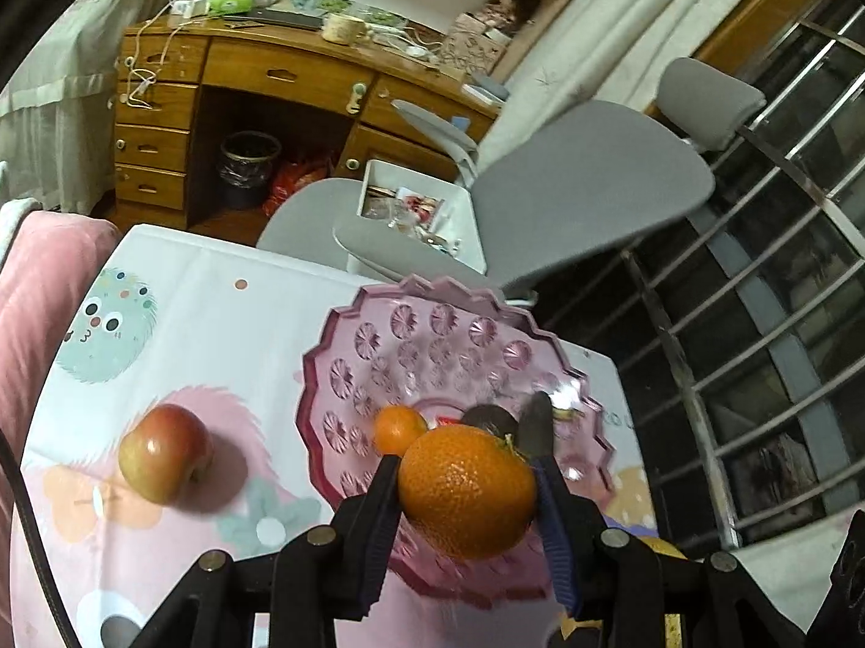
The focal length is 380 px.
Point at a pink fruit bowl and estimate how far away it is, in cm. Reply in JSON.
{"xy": [439, 347], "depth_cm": 35.5}
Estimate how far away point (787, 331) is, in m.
0.40
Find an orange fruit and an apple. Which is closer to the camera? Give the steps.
Orange fruit: pixel (466, 490), depth ≈ 9.5 cm
Apple: pixel (167, 452), depth ≈ 16.4 cm
Compare the depths: 9.5 < 16.4
Answer: orange fruit
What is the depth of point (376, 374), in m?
0.31
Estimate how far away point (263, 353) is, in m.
0.29
